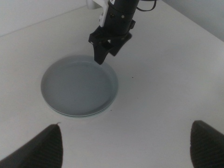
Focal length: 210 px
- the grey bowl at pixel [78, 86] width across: 18.9 centimetres
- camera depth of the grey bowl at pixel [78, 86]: 53.9 centimetres
